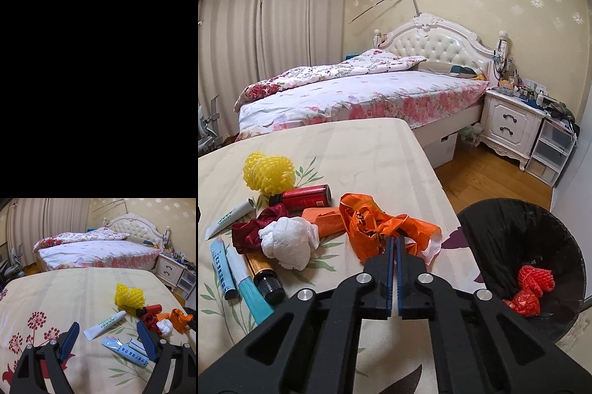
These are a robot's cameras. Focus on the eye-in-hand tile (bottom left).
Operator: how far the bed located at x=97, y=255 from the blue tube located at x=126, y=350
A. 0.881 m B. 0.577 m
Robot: B
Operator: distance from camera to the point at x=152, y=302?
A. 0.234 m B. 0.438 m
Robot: A
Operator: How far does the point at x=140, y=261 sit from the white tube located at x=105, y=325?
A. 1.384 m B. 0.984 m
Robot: B
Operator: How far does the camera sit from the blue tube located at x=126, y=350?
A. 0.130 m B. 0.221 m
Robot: A
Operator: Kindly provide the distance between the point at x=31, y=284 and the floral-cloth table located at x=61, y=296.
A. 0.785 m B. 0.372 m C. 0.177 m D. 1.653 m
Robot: C
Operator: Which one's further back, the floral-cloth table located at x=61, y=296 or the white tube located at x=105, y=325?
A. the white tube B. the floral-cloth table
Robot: B
